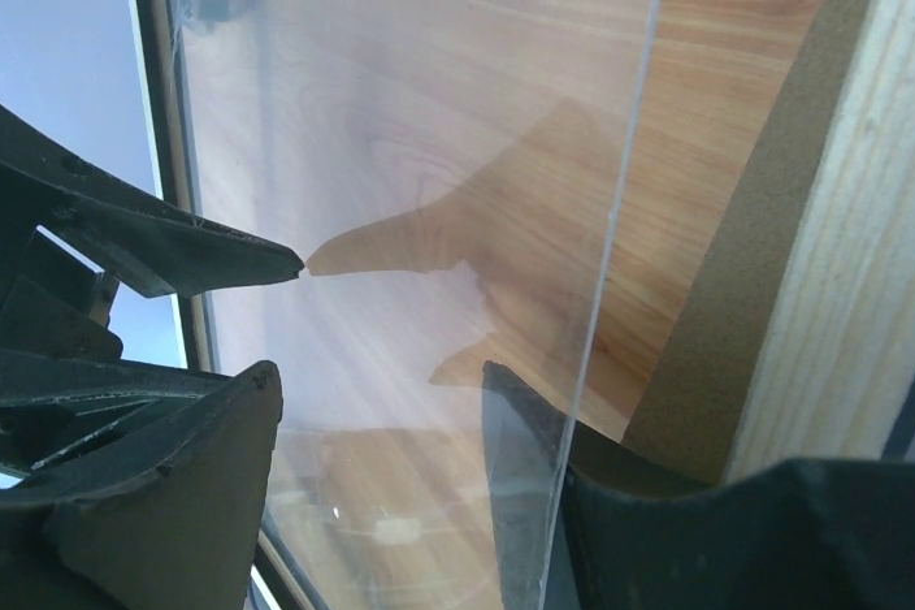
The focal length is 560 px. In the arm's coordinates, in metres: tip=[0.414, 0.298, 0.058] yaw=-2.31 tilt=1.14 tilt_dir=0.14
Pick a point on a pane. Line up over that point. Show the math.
Pane: at (408, 124)
Where the gripper would land: (495, 349)
Gap right in the image ≈ -0.047 m
Gap up in the image ≈ 0.068 m
Image right, in the arm's axes = (cos(yaw), sin(yaw)) = (cos(-2.31), sin(-2.31)) = (-0.674, -0.739)
Image up, in the arm's axes = (-sin(yaw), cos(yaw)) = (0.739, -0.674)
Move = gap right * image right + gap up * image up = -0.047 * (-0.674, -0.739) + 0.068 * (0.739, -0.674) = (0.082, -0.011) m
New position = tip + move = (0.414, 0.298) + (0.082, -0.011) = (0.496, 0.287) m
Length of the move = sqrt(0.082^2 + (-0.011)^2) = 0.083 m
Already lined up (within 0.02 m)? 0.083 >= 0.02, so no
